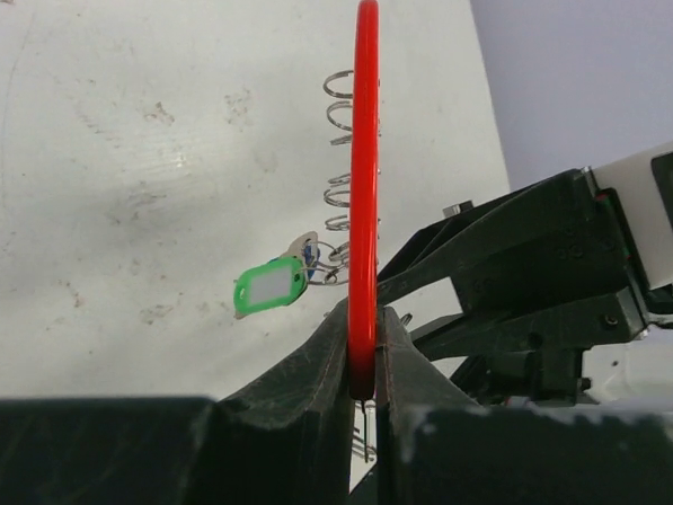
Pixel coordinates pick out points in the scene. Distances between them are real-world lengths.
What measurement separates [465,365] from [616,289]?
1.469 feet

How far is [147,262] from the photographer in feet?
1.070

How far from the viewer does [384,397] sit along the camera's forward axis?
0.078 meters

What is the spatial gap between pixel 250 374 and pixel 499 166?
56.6cm

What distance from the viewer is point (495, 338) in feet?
0.706

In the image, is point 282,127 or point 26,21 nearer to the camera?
point 26,21

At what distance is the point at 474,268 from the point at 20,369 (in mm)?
243

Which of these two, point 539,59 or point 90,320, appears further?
point 539,59

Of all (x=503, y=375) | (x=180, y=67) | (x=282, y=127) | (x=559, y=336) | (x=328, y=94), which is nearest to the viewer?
(x=559, y=336)

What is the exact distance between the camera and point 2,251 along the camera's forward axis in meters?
0.270

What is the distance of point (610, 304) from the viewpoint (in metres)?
0.191

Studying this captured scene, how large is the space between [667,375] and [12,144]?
23.37 inches

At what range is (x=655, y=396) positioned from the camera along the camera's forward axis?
49.0 centimetres

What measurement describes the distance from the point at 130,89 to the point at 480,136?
1.766 ft

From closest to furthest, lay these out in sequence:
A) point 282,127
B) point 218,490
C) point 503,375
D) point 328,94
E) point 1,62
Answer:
point 218,490 → point 1,62 → point 282,127 → point 328,94 → point 503,375

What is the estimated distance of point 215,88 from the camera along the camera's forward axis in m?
0.379

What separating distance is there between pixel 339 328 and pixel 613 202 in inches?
5.88

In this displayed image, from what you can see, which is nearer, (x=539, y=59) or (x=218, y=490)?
(x=218, y=490)

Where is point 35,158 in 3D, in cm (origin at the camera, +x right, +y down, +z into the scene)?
(-16.5, -5.2, 28.6)

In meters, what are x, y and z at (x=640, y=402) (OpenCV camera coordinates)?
(0.336, 0.166, 0.502)

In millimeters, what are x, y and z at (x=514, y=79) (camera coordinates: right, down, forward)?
(307, -297, 812)

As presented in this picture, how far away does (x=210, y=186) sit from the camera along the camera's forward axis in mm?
367

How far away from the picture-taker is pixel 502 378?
2.050ft
